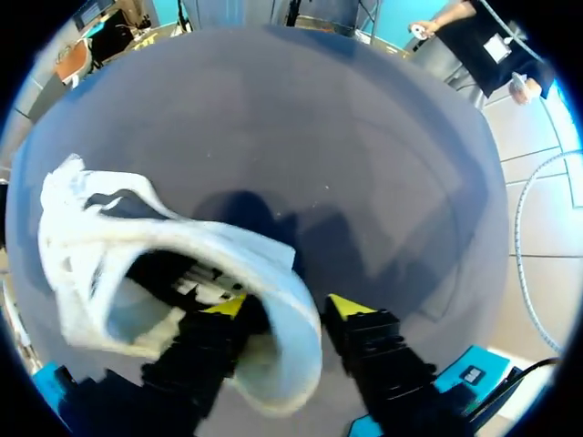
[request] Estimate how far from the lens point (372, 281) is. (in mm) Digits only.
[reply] 181
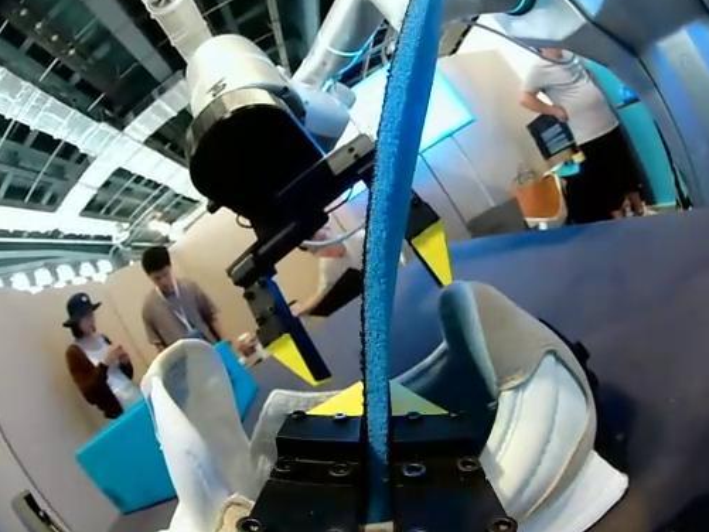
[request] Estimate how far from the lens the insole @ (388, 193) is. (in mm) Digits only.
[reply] 67
